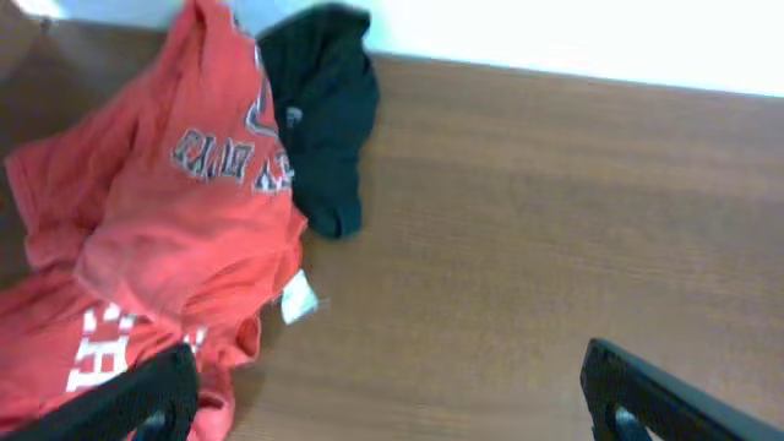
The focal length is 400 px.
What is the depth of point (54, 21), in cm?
52.0
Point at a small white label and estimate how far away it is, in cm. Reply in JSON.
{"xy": [300, 300], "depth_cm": 36.6}
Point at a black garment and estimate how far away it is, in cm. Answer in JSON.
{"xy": [316, 61], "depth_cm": 42.4}
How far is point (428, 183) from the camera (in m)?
0.417
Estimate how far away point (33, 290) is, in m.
0.340
